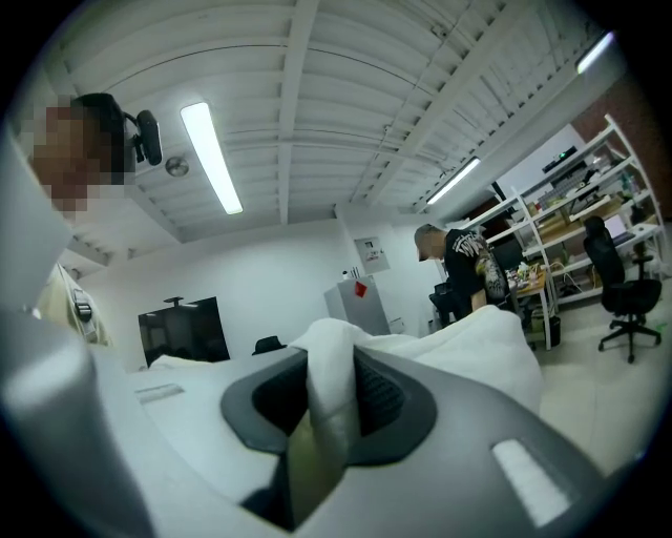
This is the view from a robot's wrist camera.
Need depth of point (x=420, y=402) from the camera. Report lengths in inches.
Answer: 2.1 inches
